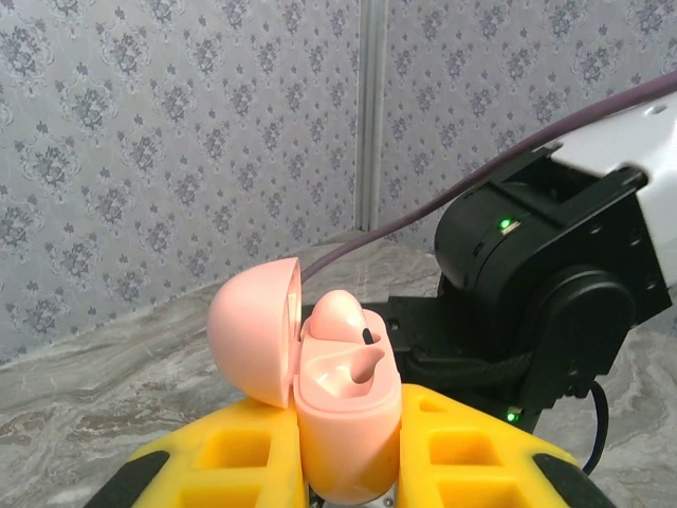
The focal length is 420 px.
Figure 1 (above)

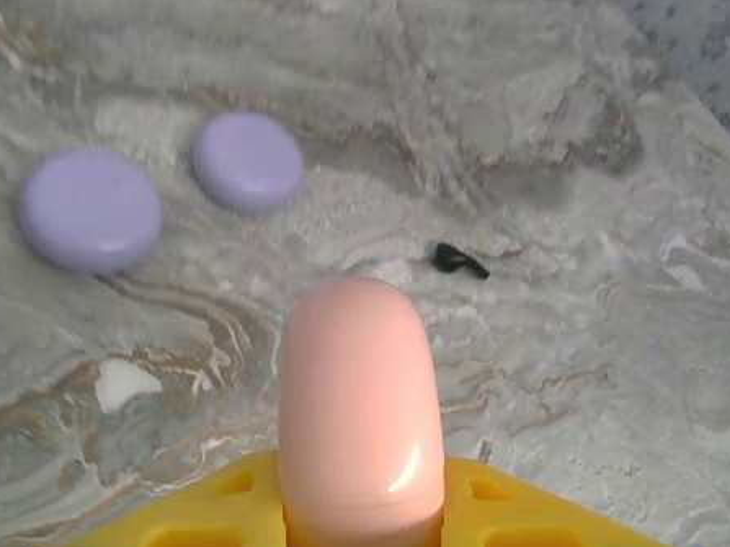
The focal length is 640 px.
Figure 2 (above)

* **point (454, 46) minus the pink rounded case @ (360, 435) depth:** 0.367 metres.
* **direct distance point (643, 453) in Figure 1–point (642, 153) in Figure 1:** 0.410 metres.
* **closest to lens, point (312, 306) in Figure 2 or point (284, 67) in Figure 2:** Point (312, 306) in Figure 2.
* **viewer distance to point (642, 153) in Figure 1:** 0.144 metres.
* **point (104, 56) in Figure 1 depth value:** 0.525 metres.
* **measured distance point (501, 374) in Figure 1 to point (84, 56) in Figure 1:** 0.593 metres.
